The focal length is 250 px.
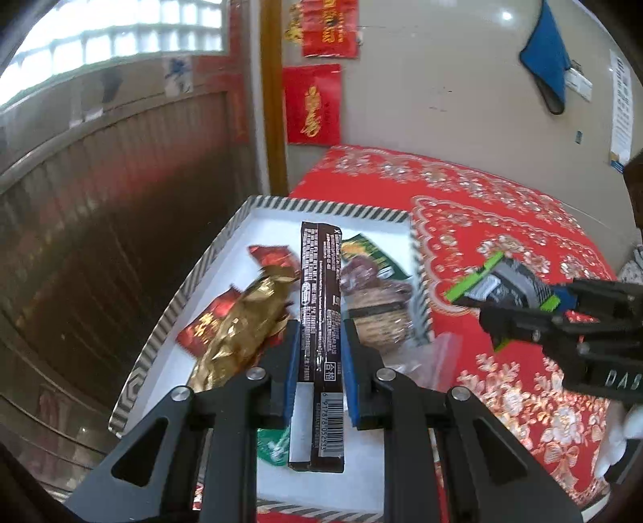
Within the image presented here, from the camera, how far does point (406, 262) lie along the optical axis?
0.280 metres

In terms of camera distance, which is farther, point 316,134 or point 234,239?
point 316,134

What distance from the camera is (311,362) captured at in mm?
110

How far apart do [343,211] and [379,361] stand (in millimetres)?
256

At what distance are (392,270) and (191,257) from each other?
1.398 feet

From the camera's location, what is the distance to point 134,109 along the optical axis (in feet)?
0.787

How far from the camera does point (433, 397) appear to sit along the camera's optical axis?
6.8 cm

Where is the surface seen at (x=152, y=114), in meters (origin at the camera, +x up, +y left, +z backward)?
(0.251, 0.275, -0.281)

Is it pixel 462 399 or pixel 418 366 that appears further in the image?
pixel 418 366

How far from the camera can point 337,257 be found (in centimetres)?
14.5

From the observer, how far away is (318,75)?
55.6 centimetres

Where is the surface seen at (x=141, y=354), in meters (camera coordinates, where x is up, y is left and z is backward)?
(-0.071, 0.141, -0.150)

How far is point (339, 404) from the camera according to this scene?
0.100m

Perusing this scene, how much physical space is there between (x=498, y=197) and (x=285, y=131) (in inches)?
25.46

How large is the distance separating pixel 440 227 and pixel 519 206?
0.330 meters

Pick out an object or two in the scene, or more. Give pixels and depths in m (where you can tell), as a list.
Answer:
- gold foil pack [241,330]: 0.175 m
- long brown snack bar [322,306]: 0.126 m
- dark slatted wall [101,201]
- striped-rim white tray [330,207]: 0.319 m

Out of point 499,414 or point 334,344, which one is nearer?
point 334,344

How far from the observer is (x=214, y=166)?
49.8 centimetres
